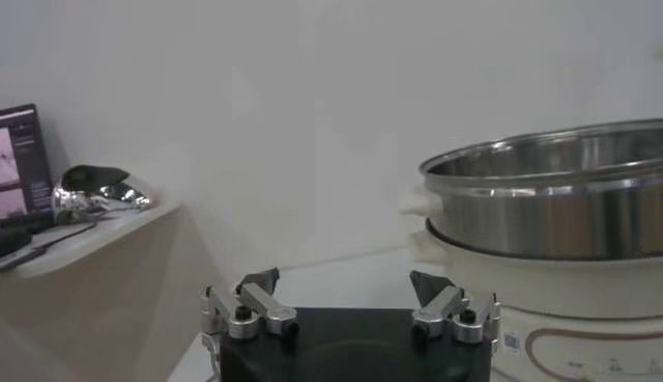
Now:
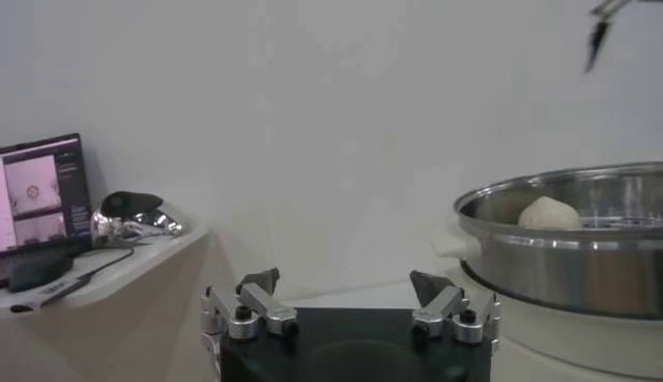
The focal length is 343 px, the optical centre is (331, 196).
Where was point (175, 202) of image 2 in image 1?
[142, 176]
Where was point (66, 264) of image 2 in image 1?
[24, 238]
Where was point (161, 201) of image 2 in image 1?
[126, 175]
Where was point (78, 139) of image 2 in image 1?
[34, 110]
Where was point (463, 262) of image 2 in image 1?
[427, 221]
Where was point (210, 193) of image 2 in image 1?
[180, 166]
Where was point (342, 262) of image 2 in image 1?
[316, 234]
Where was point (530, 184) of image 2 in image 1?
[498, 147]
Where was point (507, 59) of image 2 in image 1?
[478, 27]
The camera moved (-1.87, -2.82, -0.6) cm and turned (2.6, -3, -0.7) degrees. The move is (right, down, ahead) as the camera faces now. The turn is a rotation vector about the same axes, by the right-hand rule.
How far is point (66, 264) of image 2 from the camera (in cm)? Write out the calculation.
In image 1: (24, 238)
Lens distortion: small
With the camera's turn undone = (24, 238) rotated by (-2.6, 3, 0.7) degrees = (53, 248)
Shift in y = 248 - 264 = -16 px
Pixels from centre = 248 - 196 = 52 px
Depth = (focal length * move down - pixels from centre * move ahead) / shift = (343 * (-2.82) - 52 * (-0.6)) / (-16) = (-967.26 - (-31.2)) / (-16) = -936.06 / (-16) = 58.5 cm
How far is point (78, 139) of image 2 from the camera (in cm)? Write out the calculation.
In image 1: (34, 110)
Lens distortion: small
With the camera's turn undone = (34, 110) rotated by (-2.6, 3, 0.7) degrees = (68, 126)
Shift in y = 126 - 139 = -13 px
Pixels from centre = 126 - 196 = -70 px
Depth = (focal length * move down - pixels from centre * move ahead) / shift = (343 * (-2.82) - (-70) * (-0.6)) / (-13) = (-967.26 - 42) / (-13) = -1009.26 / (-13) = 77.6 cm
